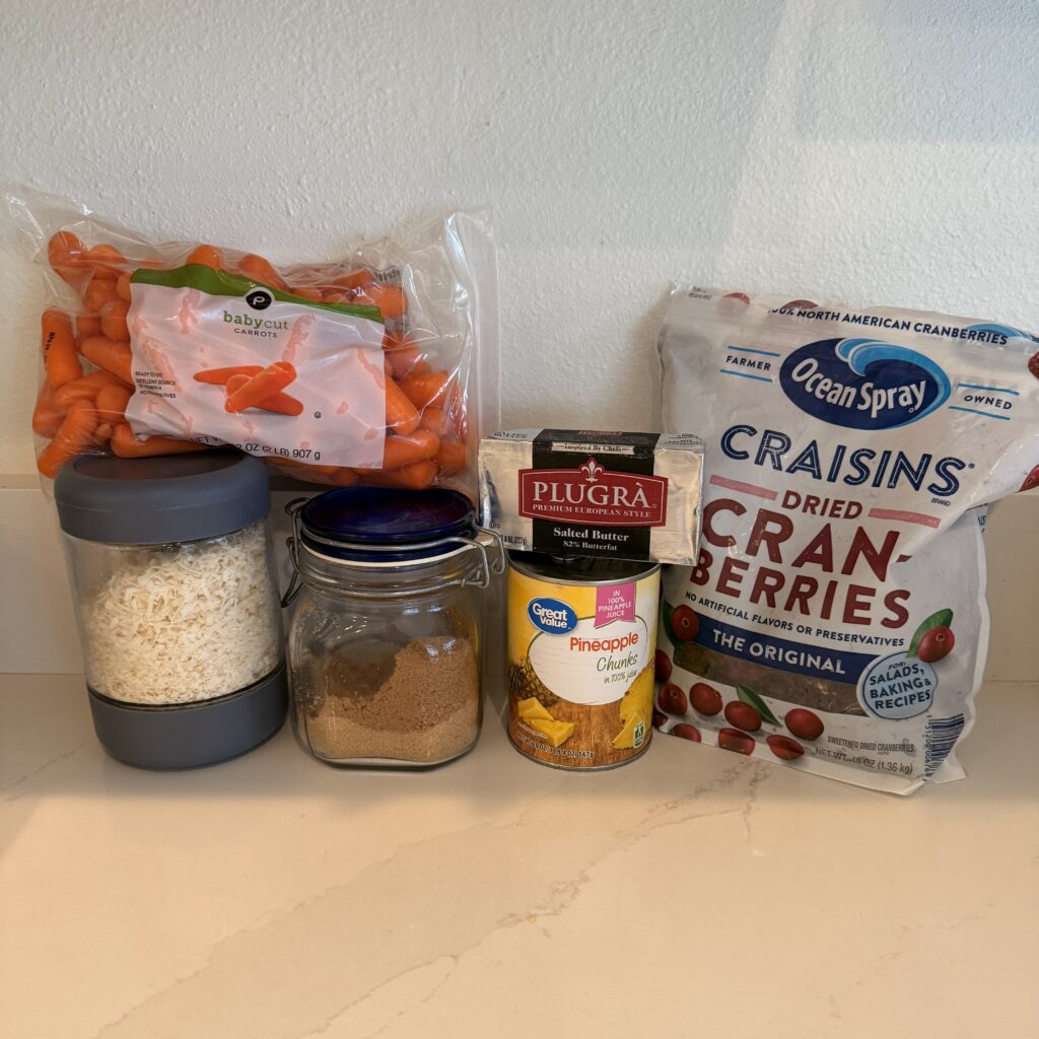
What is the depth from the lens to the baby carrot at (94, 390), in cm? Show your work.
Edge pixels: (57, 391), (129, 395)
Physical span parallel to the image plane: about 5.7 cm
Span in pixels = sqrt((129 - 57)^2 + (395 - 391)^2) = 72 px
Focal length: about 950 px
Depth = focal length * physical span / span in pixels = 950 * 5.7 / 72 = 75.2 cm
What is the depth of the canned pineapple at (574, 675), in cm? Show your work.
Edge pixels: (583, 558), (583, 771)
Physical span parallel to the image plane: about 16.7 cm
Span in pixels = 771 - 558 = 213 px
Depth = focal length * physical span / span in pixels = 950 * 16.7 / 213 = 74.5 cm
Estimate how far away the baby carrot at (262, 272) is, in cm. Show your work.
Edge pixels: (238, 262), (287, 287)
Physical span parallel to the image plane: about 4.3 cm
Span in pixels = sqrt((287 - 238)^2 + (287 - 262)^2) = 55 px
Depth = focal length * physical span / span in pixels = 950 * 4.3 / 55 = 74.3 cm
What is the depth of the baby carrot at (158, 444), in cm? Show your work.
Edge pixels: (115, 426), (202, 450)
Physical span parallel to the image plane: about 7.0 cm
Span in pixels = sqrt((202 - 115)^2 + (450 - 426)^2) = 90 px
Depth = focal length * physical span / span in pixels = 950 * 7.0 / 90 = 73.9 cm
